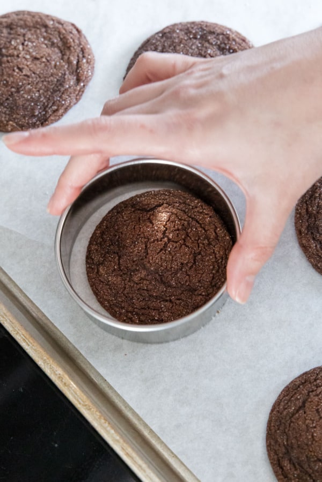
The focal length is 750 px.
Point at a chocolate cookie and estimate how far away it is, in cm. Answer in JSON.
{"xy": [158, 257], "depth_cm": 39.5}
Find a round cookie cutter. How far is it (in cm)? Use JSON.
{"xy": [104, 201], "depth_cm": 42.9}
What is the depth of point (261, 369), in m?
0.399
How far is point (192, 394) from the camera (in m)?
0.397
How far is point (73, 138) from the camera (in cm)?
33.0
